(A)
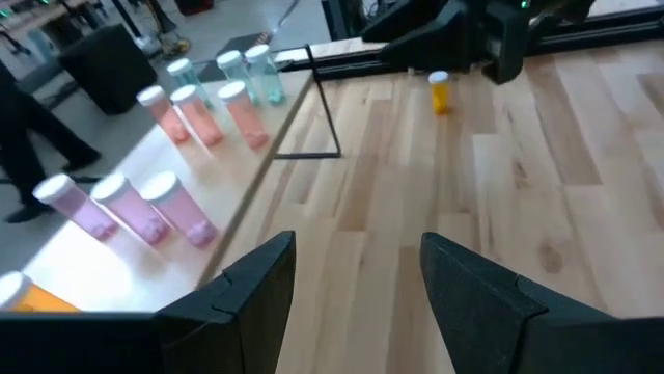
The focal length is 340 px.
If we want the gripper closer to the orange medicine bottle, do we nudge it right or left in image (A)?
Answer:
left
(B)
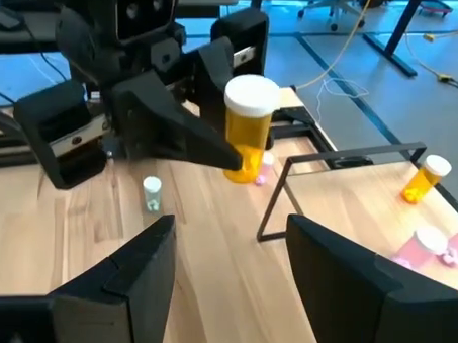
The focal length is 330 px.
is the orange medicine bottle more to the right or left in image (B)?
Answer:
right
